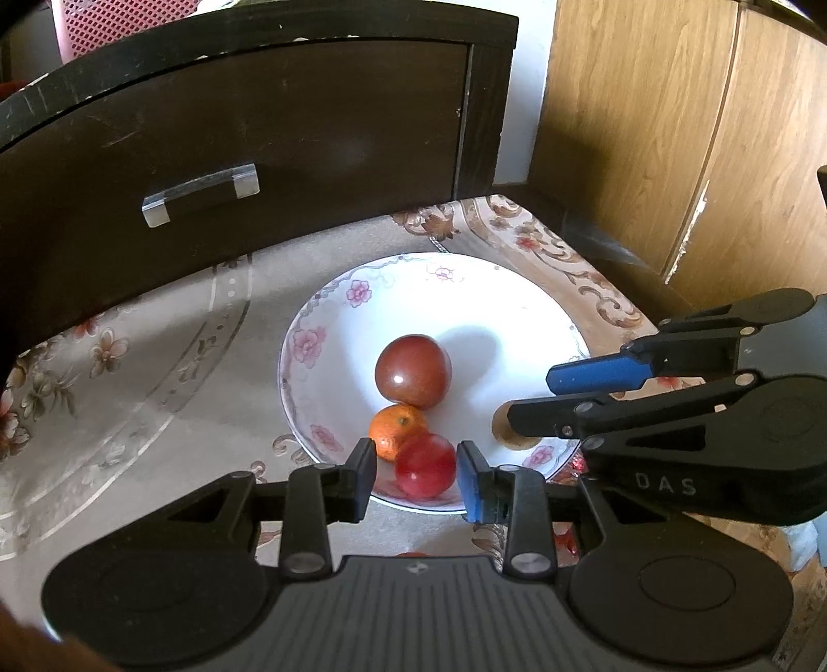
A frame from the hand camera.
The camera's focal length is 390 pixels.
Determine whether the small red tomato at x=412, y=374 is wider than 4 inches.
no
Which has the lower depth value, the small red tomato at x=412, y=374 or the white flowered plate?
small red tomato
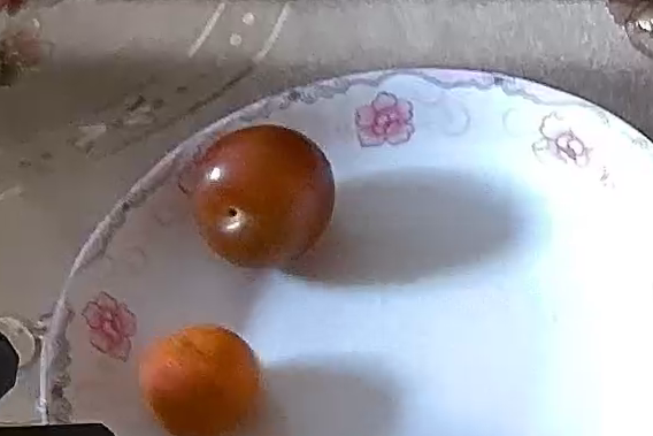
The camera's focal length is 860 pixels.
Determine whether the brown fruit at x=267, y=182 is wider than 4 inches.
no
